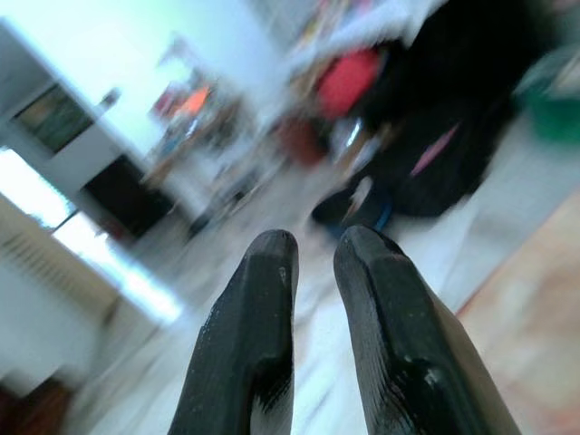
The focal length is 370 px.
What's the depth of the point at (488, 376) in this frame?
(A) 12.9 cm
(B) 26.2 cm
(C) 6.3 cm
C
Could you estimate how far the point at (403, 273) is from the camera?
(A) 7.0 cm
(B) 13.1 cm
A
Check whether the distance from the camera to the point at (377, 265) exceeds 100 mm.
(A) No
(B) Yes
A
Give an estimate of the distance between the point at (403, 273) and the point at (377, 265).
0.5 cm
